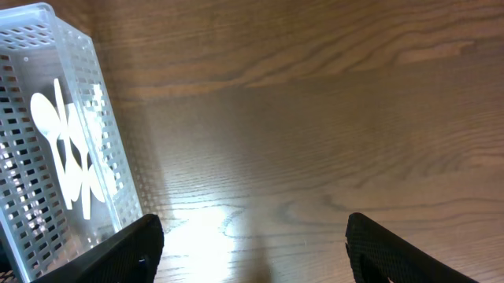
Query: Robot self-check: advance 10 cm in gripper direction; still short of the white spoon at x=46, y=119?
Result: yes
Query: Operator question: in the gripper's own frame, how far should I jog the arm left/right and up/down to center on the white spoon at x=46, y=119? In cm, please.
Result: 27.3 cm to the left, then 4.3 cm down
